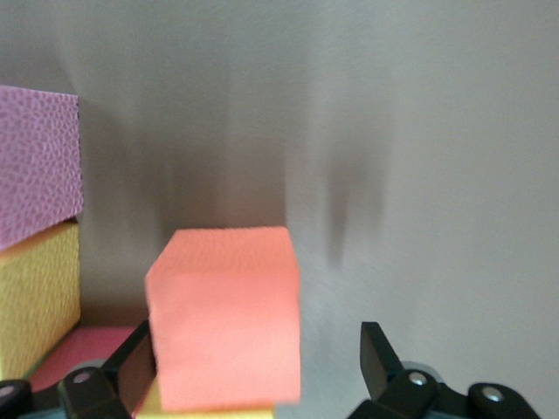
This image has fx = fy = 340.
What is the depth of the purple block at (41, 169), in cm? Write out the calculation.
Actual size: about 5.9 cm
Edge pixels: (41, 92), (41, 230)
Apparent size = 230 - 92 = 138 px
Depth = focal length * actual size / apparent size = 340 * 5.9 / 138 = 14.5 cm
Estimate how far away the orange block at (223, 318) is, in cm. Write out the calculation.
Actual size: about 5.6 cm
Edge pixels: (151, 321), (299, 316)
Apparent size = sqrt((299 - 151)^2 + (321 - 316)^2) = 148 px
Depth = focal length * actual size / apparent size = 340 * 5.6 / 148 = 12.9 cm
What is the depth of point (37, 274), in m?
0.156
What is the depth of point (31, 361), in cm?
15.7
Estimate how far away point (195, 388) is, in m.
0.134
